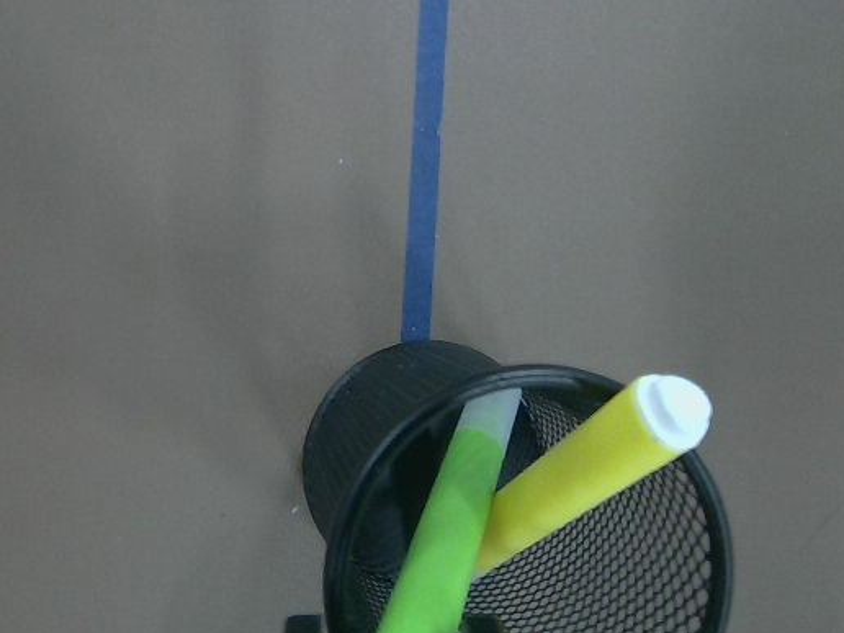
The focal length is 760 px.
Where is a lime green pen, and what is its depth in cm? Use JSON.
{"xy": [447, 527], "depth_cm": 17.3}
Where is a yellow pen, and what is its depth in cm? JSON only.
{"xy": [586, 478], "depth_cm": 16.0}
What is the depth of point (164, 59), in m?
0.25
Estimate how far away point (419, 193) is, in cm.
25.6
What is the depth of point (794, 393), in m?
0.27
